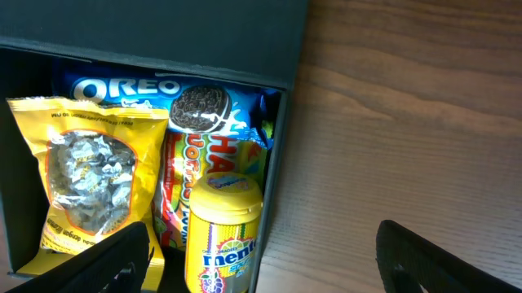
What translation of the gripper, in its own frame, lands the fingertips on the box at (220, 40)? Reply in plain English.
I can touch the box with my fingertips by moving 2.2 cm to the left, 6.3 cm up and 8.7 cm forward.
